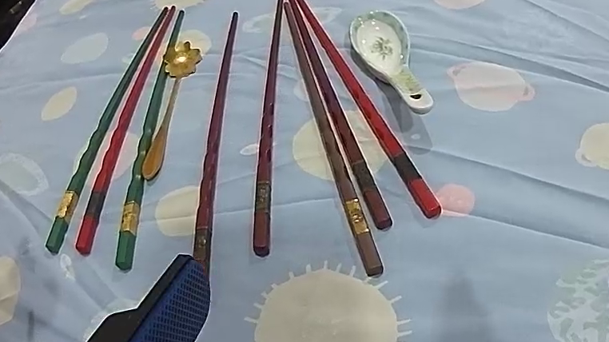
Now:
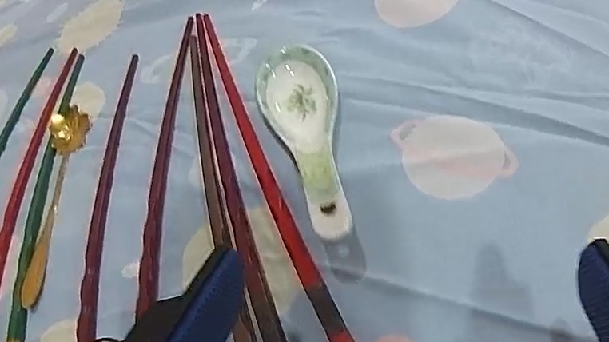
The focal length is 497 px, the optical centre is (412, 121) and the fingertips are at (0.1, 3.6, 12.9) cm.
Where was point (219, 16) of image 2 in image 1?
out of view
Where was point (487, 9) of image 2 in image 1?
[514, 1]
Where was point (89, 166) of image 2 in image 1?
[201, 85]
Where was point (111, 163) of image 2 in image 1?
[224, 83]
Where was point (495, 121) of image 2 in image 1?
[520, 68]
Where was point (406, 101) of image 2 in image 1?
[457, 52]
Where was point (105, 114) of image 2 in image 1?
[213, 51]
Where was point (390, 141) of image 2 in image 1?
[446, 75]
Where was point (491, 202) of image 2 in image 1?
[517, 114]
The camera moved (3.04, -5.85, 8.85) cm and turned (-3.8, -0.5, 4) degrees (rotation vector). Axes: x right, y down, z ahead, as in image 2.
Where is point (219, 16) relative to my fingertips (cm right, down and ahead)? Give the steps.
Match in image 1: out of view, so can't triangulate
Depth by eye: about 28.8 cm
Right of the camera: about -12.0 cm
Down from the camera: about -6.6 cm
Offset = (right, down, depth) - fingertips = (-12.0, -6.6, 28.8) - (0.1, 3.6, 12.9) = (-12.1, -10.2, 15.9) cm
Would the fingertips close on that exact spot? no
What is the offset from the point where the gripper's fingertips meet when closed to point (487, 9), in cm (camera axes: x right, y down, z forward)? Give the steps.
Match in image 1: (514, 1)
Lens distortion: too large to triangulate
Depth by eye: about 26.4 cm
Right of the camera: about 4.1 cm
Down from the camera: about -6.1 cm
Offset = (right, down, depth) - fingertips = (4.1, -6.1, 26.4) - (0.1, 3.6, 12.9) = (4.0, -9.7, 13.5) cm
Would the fingertips close on that exact spot? no
